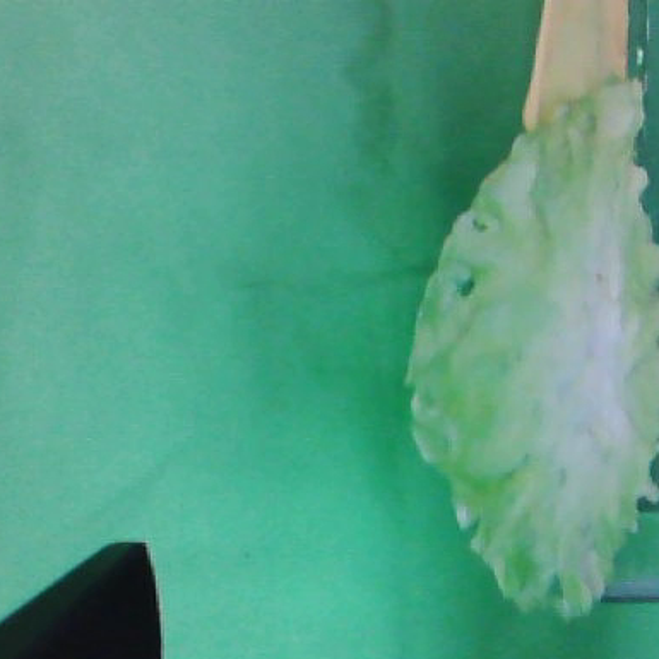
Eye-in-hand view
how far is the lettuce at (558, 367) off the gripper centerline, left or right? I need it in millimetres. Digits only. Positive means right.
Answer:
30
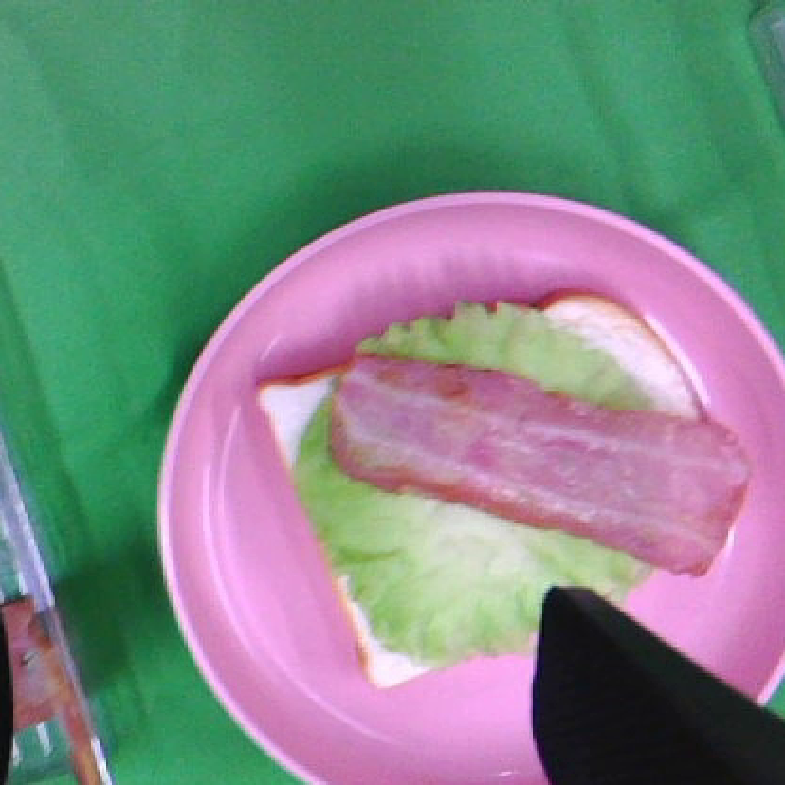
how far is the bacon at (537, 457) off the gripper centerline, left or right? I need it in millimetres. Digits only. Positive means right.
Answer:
87
